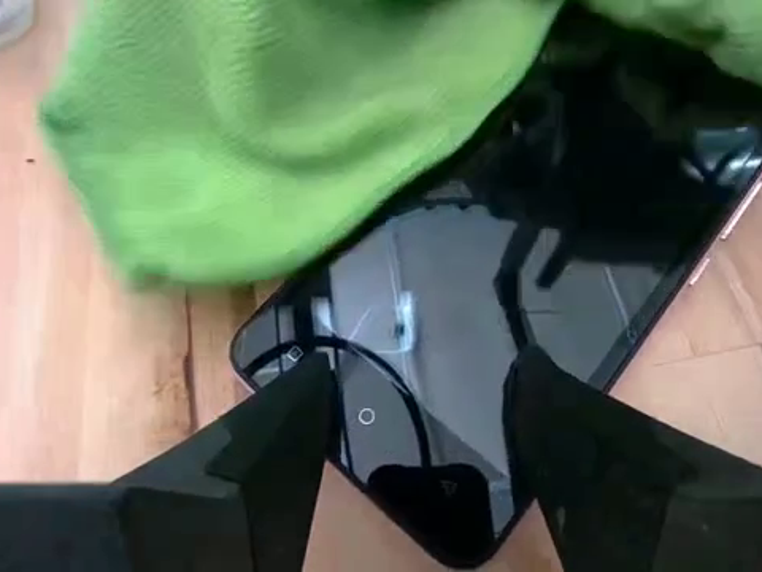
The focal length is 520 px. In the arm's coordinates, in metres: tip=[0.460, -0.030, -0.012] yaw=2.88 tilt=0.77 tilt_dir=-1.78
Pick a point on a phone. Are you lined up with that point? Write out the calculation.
Phone: pixel (502, 366)
Where the gripper would land if lowered straight down: (424, 380)
Gap right in the image: about 0.017 m
Gap up in the image: about 0.002 m
Image right, in the arm's axes = (cos(yaw), sin(yaw)) = (cos(2.88), sin(2.88)) = (-0.966, 0.259)
Image up, in the arm's axes = (-sin(yaw), cos(yaw)) = (-0.259, -0.966)
Move = gap right * image right + gap up * image up = 0.017 * (-0.966, 0.259) + 0.002 * (-0.259, -0.966) = (-0.017, 0.002) m
Target = tip + move = (0.460, -0.030) + (-0.017, 0.002) = (0.443, -0.028) m
Distance to move = sqrt((-0.017)^2 + 0.002^2) = 0.017 m
Lined up (within 0.02 m)? 0.017 < 0.02, so yes
